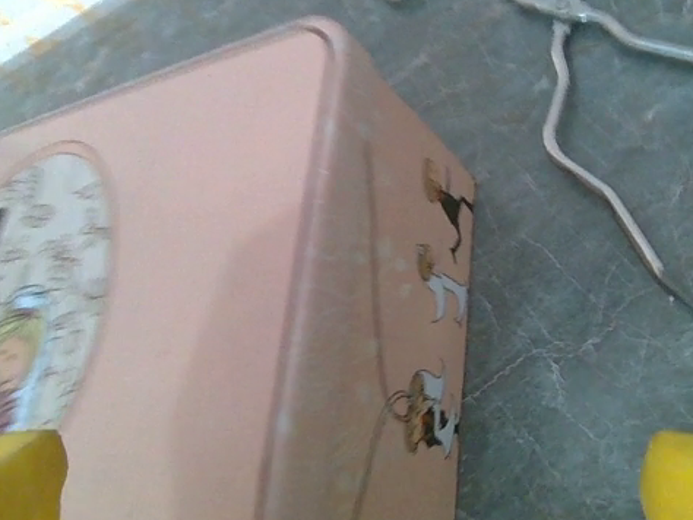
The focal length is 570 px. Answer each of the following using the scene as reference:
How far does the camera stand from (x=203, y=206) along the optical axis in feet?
0.460

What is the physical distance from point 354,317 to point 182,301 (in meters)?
0.041

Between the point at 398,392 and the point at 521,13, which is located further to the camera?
the point at 521,13

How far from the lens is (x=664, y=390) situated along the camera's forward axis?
0.486ft

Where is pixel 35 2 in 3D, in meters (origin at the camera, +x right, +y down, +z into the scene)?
(-0.248, -0.206, 0.450)

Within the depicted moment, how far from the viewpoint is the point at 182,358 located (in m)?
0.129

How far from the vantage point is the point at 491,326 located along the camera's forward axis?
0.180 m

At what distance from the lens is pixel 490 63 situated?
0.210 metres

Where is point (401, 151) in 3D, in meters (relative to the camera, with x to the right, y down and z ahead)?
(0.015, -0.029, 0.153)

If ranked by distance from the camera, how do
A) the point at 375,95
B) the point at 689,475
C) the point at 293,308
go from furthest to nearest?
the point at 375,95 → the point at 293,308 → the point at 689,475

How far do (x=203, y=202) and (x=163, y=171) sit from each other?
2.3 cm

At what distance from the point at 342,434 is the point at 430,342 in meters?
0.046

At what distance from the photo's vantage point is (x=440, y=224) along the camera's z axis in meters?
0.171

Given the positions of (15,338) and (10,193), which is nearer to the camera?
(15,338)

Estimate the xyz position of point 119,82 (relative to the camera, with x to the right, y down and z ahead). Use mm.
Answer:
(-149, -116, 372)

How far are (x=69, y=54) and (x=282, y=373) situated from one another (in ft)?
1.375

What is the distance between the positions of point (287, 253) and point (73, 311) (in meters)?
0.076

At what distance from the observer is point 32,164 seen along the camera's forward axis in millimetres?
203

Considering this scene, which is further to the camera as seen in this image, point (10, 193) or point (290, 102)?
point (10, 193)

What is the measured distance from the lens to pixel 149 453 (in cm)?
12.6

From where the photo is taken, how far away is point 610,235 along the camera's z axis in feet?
0.550

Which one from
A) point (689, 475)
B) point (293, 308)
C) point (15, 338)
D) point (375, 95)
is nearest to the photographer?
point (689, 475)

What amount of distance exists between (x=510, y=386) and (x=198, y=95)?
123mm
